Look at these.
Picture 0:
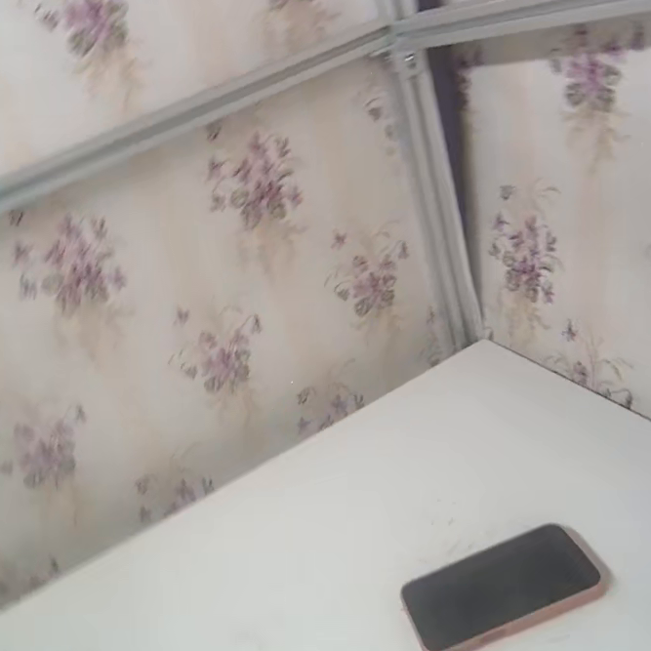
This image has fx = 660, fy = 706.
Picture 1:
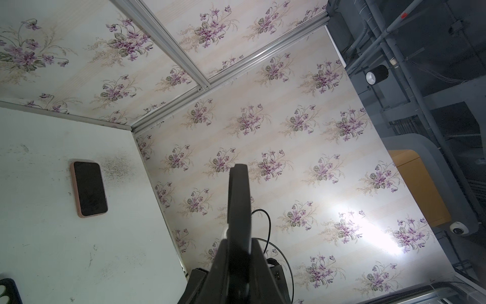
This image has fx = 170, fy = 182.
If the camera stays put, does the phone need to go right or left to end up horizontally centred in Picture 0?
Left

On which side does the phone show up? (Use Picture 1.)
Left

